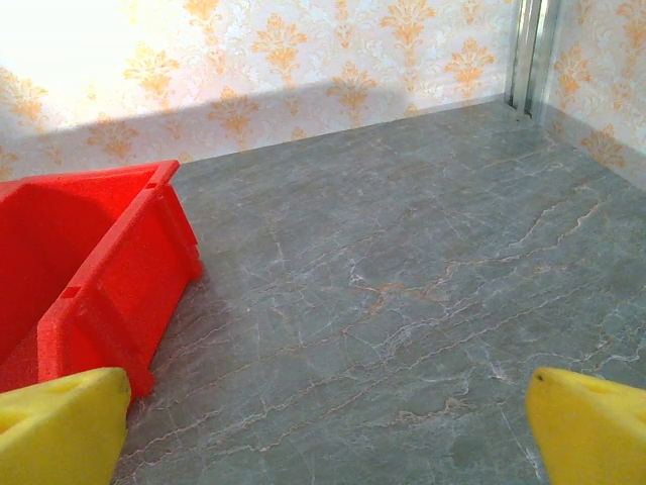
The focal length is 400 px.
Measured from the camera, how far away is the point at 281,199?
1.166 feet

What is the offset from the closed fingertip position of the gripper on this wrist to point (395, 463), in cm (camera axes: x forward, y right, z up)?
(7.4, 2.9, -6.1)

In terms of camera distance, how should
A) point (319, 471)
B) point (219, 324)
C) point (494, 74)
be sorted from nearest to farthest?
point (319, 471) < point (219, 324) < point (494, 74)

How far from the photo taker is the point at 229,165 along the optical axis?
0.430 meters

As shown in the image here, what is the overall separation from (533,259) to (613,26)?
0.256m

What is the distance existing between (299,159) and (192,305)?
0.207m

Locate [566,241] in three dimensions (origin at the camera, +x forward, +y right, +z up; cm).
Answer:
(25.8, 15.8, -0.2)

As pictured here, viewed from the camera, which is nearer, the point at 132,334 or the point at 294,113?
the point at 132,334

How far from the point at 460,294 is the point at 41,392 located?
21.0cm

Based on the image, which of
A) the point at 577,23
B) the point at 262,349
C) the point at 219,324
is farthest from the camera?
the point at 577,23

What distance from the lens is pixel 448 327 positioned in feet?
0.718

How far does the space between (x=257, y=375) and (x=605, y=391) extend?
0.170 m

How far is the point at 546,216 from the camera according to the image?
11.10 inches

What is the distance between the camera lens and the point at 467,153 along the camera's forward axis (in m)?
0.373

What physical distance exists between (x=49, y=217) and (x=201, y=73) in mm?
235

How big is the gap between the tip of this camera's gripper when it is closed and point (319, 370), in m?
0.122

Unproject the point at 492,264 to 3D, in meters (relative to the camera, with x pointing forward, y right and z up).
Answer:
(0.252, 0.106, -0.016)

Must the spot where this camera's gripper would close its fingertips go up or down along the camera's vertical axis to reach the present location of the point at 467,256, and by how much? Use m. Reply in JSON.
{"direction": "up", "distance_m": 0.024}

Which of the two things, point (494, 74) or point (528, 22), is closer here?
point (528, 22)

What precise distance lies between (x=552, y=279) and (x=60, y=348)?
254mm

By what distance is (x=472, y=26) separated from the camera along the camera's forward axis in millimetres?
445

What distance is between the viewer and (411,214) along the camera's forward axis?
0.307 meters

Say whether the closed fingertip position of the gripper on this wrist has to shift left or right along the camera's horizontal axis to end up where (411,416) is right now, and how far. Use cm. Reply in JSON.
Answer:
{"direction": "right", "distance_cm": 3.9}

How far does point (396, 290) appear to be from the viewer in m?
0.247

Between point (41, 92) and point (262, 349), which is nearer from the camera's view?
point (262, 349)

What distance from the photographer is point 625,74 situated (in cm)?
34.6

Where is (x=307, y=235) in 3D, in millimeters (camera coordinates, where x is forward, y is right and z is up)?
(306, -15, 2)
